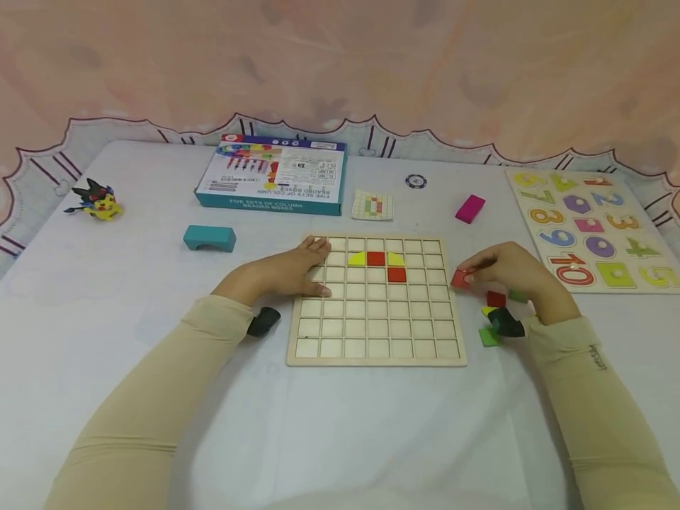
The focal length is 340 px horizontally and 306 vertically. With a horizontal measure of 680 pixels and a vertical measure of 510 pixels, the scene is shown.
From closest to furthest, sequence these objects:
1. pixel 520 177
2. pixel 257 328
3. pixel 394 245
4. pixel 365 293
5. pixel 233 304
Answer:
1. pixel 233 304
2. pixel 257 328
3. pixel 365 293
4. pixel 394 245
5. pixel 520 177

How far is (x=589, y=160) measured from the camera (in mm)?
621

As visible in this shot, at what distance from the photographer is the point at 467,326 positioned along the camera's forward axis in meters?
0.442

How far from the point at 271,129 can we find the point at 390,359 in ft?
1.559

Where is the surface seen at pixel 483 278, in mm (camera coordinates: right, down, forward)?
(183, 34, 417)

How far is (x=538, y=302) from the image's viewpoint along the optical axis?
372mm

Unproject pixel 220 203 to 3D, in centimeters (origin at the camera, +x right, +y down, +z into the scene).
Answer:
(-18.4, -8.8, 54.9)

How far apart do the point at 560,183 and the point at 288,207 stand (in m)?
0.507

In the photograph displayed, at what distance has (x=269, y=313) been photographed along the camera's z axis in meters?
0.432

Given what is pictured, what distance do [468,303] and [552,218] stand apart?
0.255 metres

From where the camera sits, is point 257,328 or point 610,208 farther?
point 610,208

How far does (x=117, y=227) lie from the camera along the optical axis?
0.539m

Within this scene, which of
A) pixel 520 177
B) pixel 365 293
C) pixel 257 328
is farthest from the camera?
pixel 520 177

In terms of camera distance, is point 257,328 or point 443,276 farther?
point 443,276

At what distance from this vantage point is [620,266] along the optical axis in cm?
49.4

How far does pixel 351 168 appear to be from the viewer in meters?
0.637

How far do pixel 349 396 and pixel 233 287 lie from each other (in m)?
0.191

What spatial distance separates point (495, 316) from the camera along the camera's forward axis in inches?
16.23

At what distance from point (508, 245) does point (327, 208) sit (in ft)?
0.914

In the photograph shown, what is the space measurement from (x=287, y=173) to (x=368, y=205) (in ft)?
0.477

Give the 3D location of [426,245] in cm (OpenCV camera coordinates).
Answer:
(13.6, -1.6, 52.4)

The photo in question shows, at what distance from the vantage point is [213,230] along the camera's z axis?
50.2 centimetres

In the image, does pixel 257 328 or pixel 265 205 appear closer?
pixel 257 328
